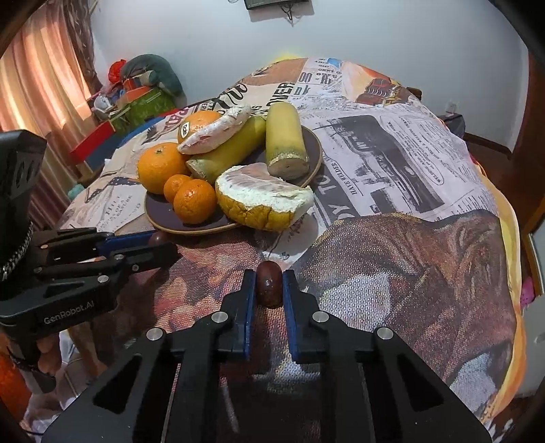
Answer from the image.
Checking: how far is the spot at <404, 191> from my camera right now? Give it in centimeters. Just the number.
16.1
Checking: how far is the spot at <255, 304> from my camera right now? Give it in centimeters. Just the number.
11.8
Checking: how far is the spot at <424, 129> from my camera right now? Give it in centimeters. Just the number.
21.8
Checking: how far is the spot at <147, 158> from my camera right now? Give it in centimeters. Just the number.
18.8
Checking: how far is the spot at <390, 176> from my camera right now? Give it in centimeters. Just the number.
17.2
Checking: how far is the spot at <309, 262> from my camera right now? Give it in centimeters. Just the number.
13.2
